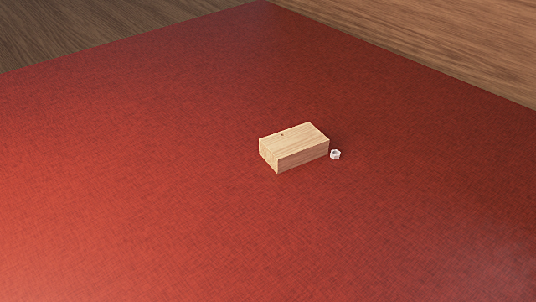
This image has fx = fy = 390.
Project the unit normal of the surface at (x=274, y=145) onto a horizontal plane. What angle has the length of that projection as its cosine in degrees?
about 90 degrees
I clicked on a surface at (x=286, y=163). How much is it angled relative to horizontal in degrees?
about 90 degrees
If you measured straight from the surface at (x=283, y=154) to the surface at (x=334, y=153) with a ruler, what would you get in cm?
about 10.3 cm
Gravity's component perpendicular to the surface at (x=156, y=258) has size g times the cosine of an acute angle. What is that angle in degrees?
about 0 degrees
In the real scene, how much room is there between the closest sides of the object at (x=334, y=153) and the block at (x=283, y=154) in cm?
about 0.5 cm
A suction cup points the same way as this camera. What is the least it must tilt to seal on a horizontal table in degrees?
about 50 degrees
